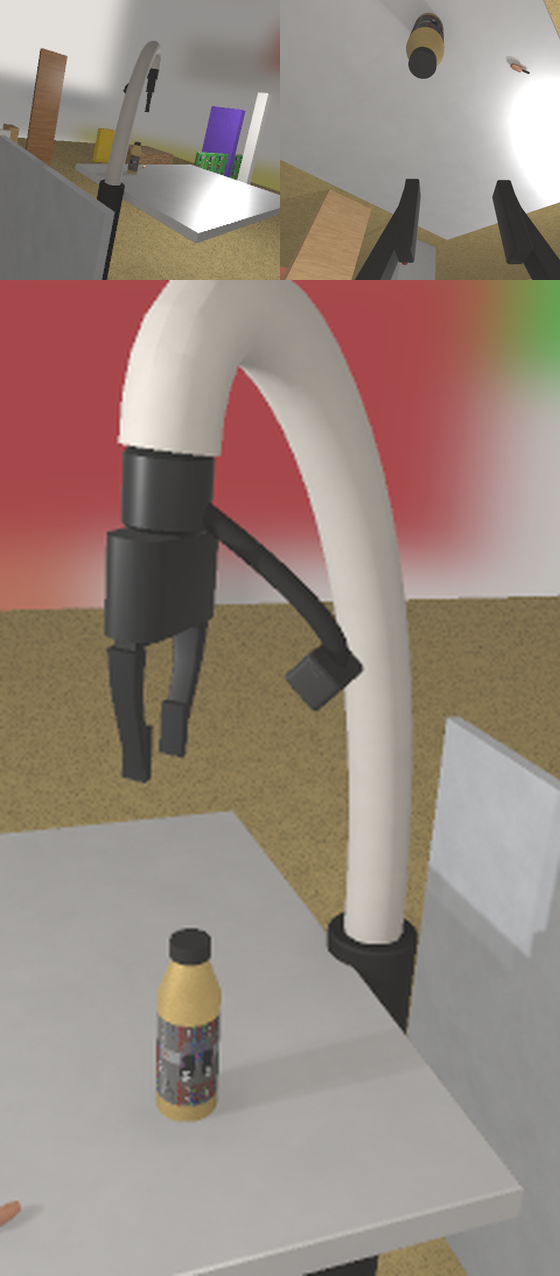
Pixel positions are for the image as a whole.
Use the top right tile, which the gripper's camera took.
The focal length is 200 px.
Measure how far the plug seen at column 519, row 68 is from the gripper's fingertips. In m, please. Roughly is fine.
Answer:
0.31
Under 0.3 m from my fingertips to the bottle seen at column 425, row 46? (Y/N)
Answer:
Y
